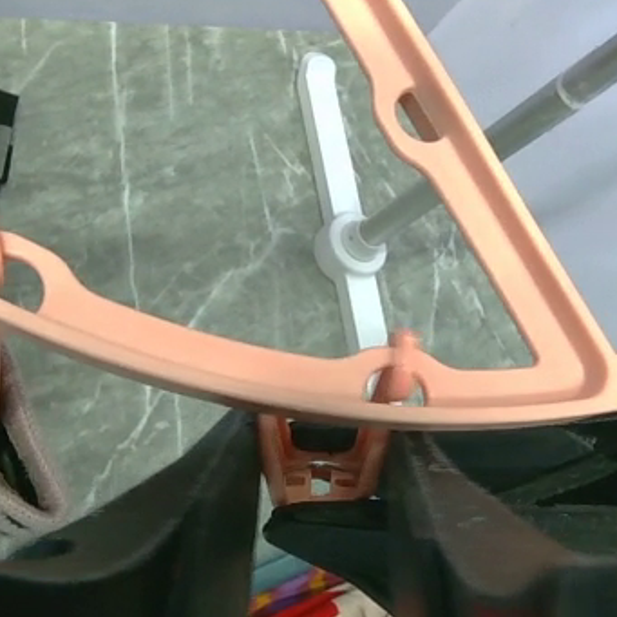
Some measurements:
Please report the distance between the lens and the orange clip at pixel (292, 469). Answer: Maybe 14.4 centimeters.
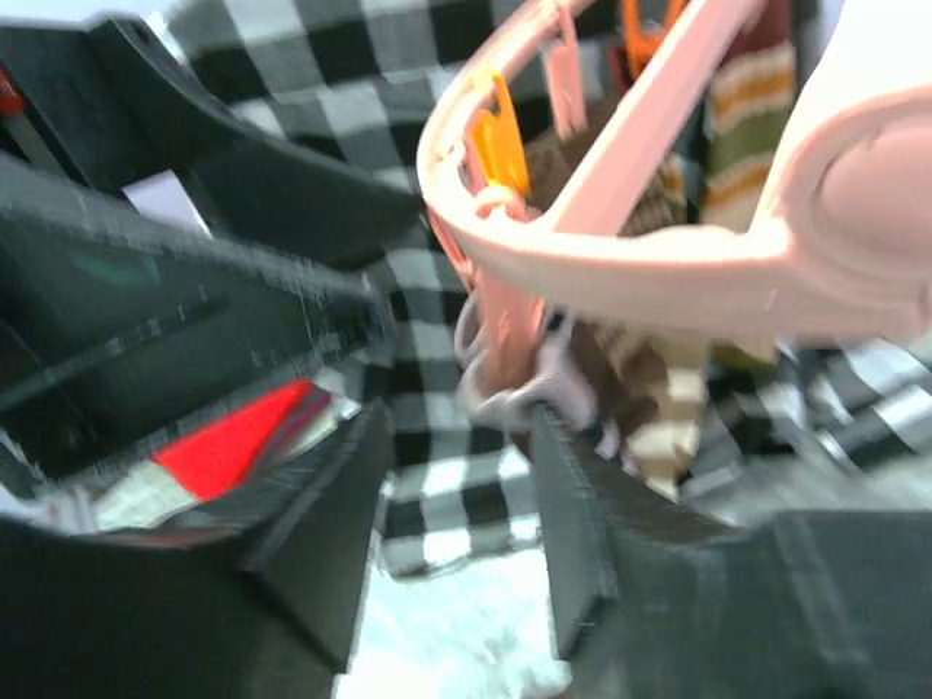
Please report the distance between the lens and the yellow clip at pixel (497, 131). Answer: Maybe 23.9 centimeters.
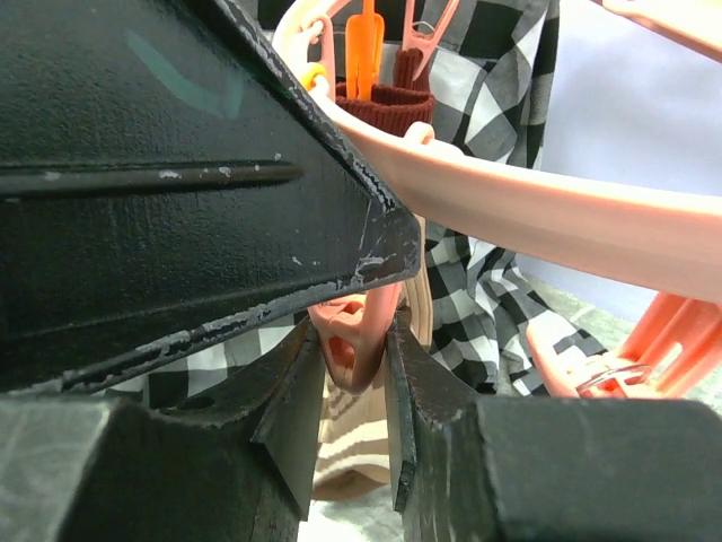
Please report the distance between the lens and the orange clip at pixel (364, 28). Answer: Maybe 22.0 centimeters.
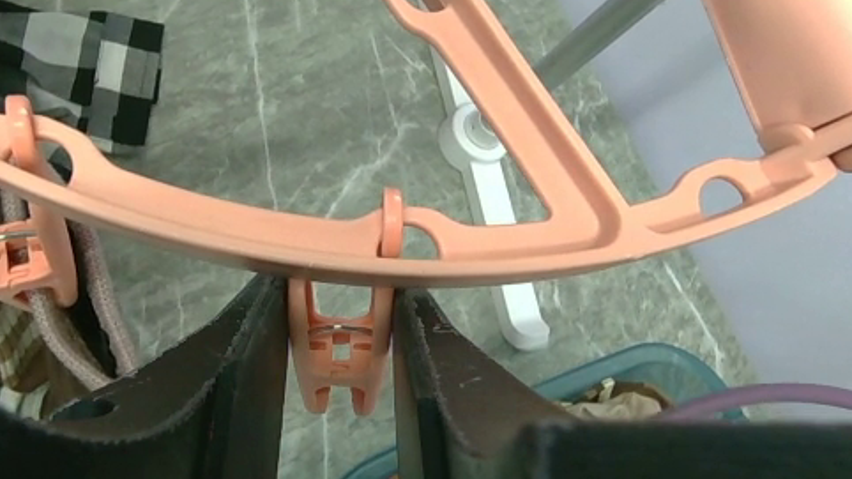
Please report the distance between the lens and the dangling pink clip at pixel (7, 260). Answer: Maybe 13.9 centimeters.
